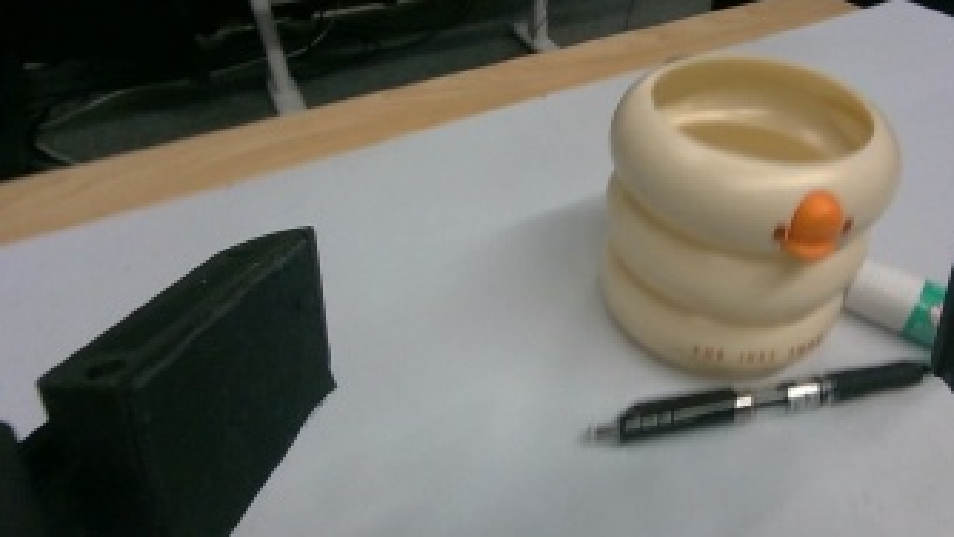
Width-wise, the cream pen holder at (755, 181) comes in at 89 mm.
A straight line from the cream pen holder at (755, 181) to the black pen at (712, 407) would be 89 mm long.
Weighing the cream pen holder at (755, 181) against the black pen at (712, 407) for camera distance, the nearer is the cream pen holder.
